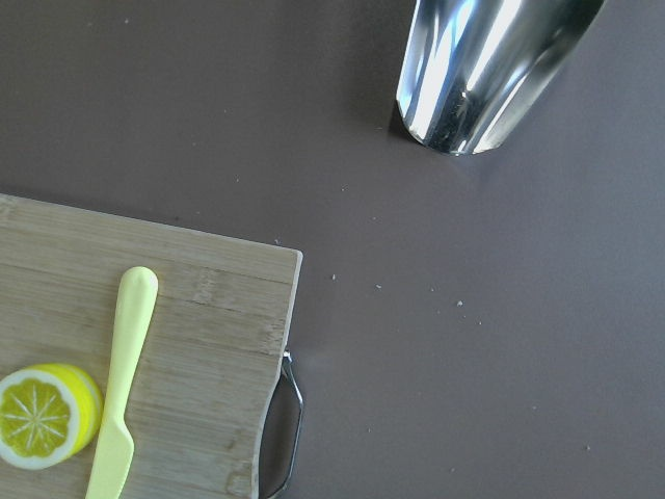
Input: Need depth of the metal scoop @ column 483, row 74 from the camera. Report lengths in millimetres. No need to be exact.
Output: 283 mm
Input: I'd like to know the distance between point column 271, row 352 and the metal scoop @ column 483, row 74. Report lengths in millimetres. No need to be exact.
Output: 209 mm
Input: Please compute the straight-line distance between point column 375, row 304 and point column 615, row 222. Report lengths in millimetres. No need to be exact.
Output: 159 mm
Input: Report the point-to-point distance between point column 461, row 110 and point column 593, row 78. Report lengths in millimetres. No need to be exact.
Output: 89 mm
Input: What's the range from the camera to point column 593, row 78, in millimetres? No need to be exact.
Output: 298 mm
Input: Depth of point column 86, row 330 from the viewer, in millimetres? No need to be exact.
Output: 296 mm
